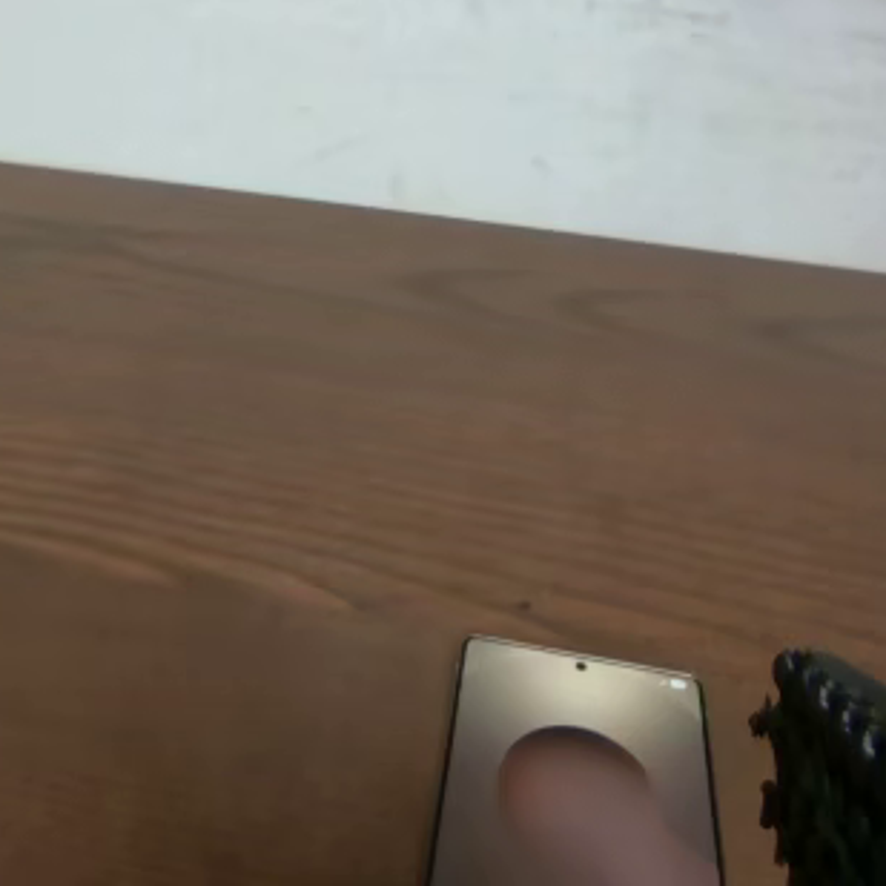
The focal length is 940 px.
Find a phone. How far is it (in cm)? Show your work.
Position in the image: (577, 784)
Edges: (445, 761), (709, 761)
Size in pixels = 709 − 445 = 264 px
True size ≈ 7.9 cm
Distance from the camera = focal length × true size / size in pixels = 940 × 7.9 / 264 = 28.1 cm
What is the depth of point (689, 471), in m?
0.40
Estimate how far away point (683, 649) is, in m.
0.32
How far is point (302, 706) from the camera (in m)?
0.29
